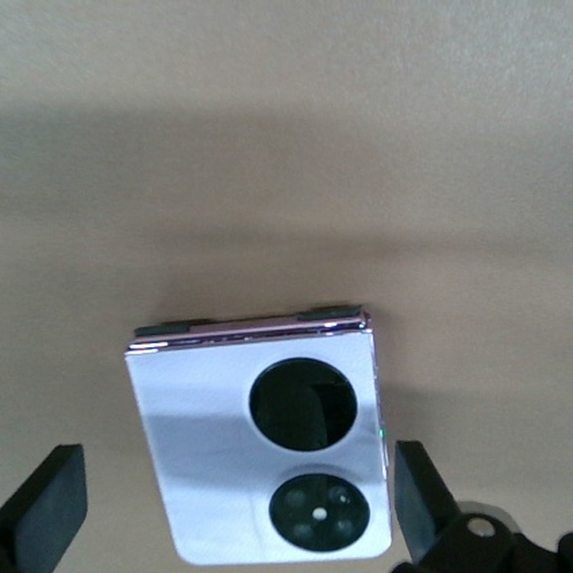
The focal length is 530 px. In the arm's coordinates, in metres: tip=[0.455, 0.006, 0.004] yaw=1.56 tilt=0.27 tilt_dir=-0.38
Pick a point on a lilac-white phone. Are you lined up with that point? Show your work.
Lilac-white phone: at (230, 438)
Going straight down, the gripper lands at: (242, 452)
Error right in the image: about -0.003 m
Error up in the image: about 0.005 m
Image right, in the arm's axes = (cos(yaw), sin(yaw)) = (cos(1.56), sin(1.56)) = (0.011, 1.000)
Image up, in the arm's axes = (-sin(yaw), cos(yaw)) = (-1.000, 0.011)
Move = error right * image right + error up * image up = -0.003 * (0.011, 1.000) + 0.005 * (-1.000, 0.011) = (-0.005, -0.003) m
New position = tip + move = (0.455, 0.006) + (-0.005, -0.003) = (0.450, 0.003) m
Distance to move = sqrt((-0.005)^2 + (-0.003)^2) = 0.006 m
Lined up (within 0.02 m)? 0.006 < 0.02, so yes
